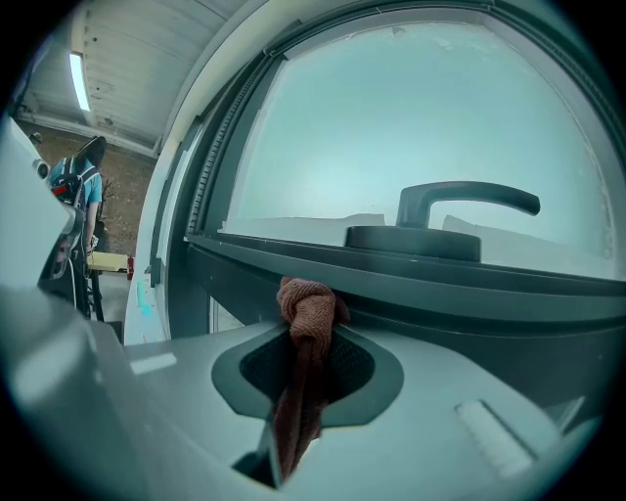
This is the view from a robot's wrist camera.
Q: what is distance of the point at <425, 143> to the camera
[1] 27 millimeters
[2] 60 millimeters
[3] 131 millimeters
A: 3
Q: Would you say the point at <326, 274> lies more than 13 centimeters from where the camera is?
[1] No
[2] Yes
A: 1
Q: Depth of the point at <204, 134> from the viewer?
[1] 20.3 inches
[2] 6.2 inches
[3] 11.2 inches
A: 3
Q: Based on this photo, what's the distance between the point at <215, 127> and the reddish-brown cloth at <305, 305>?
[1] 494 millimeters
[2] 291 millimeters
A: 1
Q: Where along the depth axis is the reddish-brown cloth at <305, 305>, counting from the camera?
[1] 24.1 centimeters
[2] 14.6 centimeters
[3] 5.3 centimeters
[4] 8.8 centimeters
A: 4
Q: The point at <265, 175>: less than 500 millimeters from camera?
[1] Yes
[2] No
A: 1
